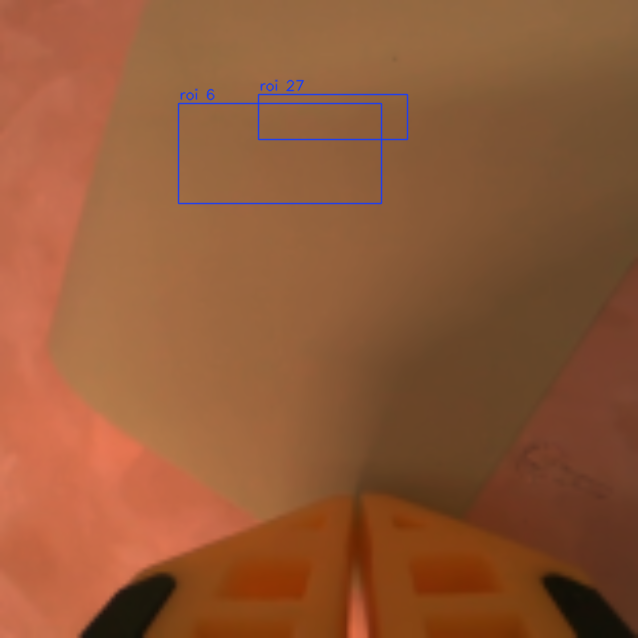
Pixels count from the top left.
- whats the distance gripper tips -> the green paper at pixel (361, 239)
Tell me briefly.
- Roughly 5.0 cm.
